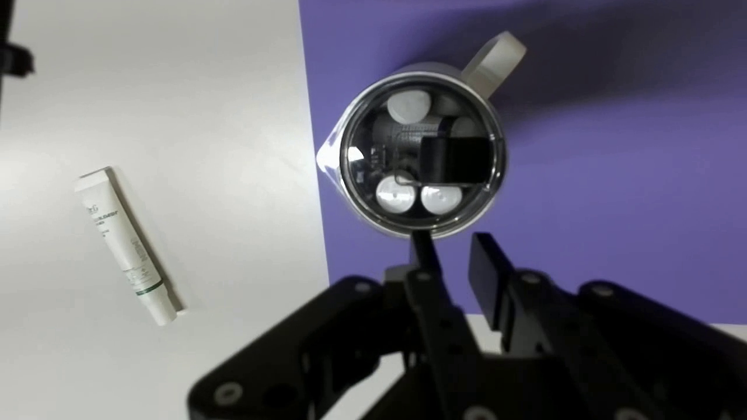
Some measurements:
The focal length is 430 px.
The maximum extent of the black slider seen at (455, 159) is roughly 4 cm.
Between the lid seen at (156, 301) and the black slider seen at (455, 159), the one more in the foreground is the black slider.
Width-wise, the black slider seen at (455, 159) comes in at 2 cm.
